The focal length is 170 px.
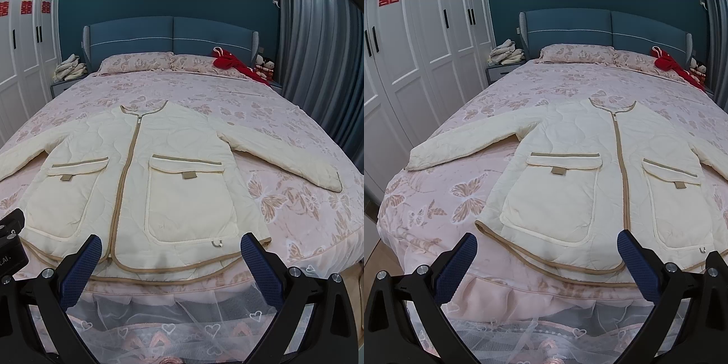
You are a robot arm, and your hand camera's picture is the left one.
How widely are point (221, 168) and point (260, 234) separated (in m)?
0.170

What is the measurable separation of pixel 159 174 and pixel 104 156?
0.509 ft

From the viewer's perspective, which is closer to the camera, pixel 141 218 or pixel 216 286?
pixel 216 286

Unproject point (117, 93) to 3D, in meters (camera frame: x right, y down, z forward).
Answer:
(-0.334, -0.476, 0.798)

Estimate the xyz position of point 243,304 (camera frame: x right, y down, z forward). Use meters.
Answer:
(0.096, 0.183, 0.204)

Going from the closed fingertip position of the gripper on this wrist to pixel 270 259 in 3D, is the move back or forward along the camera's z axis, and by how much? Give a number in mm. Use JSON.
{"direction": "back", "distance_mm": 49}

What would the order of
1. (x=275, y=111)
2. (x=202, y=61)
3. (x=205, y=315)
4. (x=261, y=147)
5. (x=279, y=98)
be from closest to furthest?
(x=205, y=315)
(x=261, y=147)
(x=275, y=111)
(x=279, y=98)
(x=202, y=61)

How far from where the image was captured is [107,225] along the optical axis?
0.846 feet

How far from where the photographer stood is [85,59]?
53.78 inches

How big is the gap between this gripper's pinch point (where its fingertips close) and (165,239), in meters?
0.130

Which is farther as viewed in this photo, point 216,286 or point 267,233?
point 267,233

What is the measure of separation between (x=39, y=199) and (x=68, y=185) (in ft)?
0.247

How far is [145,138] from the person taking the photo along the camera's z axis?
451 mm

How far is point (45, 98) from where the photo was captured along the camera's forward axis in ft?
4.322

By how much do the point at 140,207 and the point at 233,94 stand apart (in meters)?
0.931

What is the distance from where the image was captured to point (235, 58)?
135.8cm

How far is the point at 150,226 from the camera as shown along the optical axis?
0.263 metres

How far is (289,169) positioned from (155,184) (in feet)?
1.216

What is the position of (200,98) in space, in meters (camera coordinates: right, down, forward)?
(0.095, -0.413, 0.786)

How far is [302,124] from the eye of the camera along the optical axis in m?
0.756

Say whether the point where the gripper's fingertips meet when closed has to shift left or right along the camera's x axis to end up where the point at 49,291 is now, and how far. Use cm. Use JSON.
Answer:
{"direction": "left", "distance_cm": 4.8}

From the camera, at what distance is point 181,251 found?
0.796ft

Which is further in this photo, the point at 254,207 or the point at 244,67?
the point at 244,67

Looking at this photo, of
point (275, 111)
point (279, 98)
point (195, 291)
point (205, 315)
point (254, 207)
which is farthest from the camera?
point (279, 98)

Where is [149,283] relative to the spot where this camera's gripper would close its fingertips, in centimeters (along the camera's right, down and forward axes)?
(-4.0, 10.8, 9.5)

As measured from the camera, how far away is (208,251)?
0.809 ft

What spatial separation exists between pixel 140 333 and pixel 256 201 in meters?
0.326
